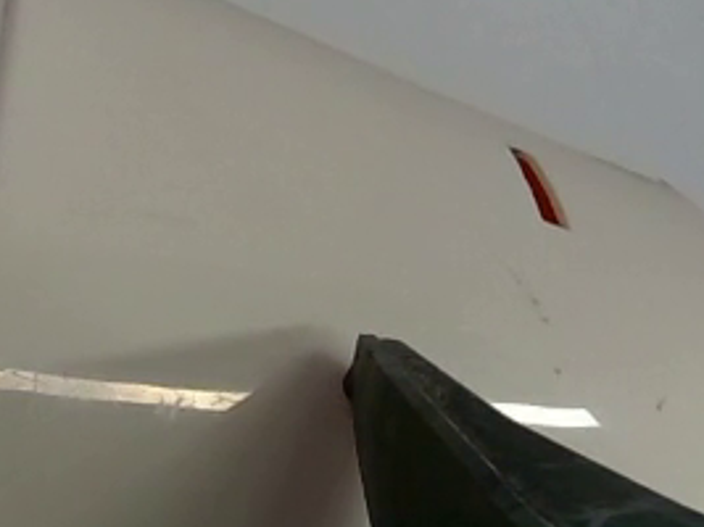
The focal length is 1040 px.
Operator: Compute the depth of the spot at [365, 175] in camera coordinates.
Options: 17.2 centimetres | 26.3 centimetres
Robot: 17.2 centimetres
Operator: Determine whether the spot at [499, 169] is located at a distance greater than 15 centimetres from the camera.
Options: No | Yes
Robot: Yes
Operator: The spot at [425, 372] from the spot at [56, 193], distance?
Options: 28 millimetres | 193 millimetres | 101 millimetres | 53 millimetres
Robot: 53 millimetres
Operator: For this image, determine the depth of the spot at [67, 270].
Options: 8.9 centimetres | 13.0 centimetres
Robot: 13.0 centimetres
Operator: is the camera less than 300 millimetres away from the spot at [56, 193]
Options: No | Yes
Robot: Yes
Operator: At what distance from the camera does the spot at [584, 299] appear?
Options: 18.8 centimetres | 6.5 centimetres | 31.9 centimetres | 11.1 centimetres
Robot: 18.8 centimetres
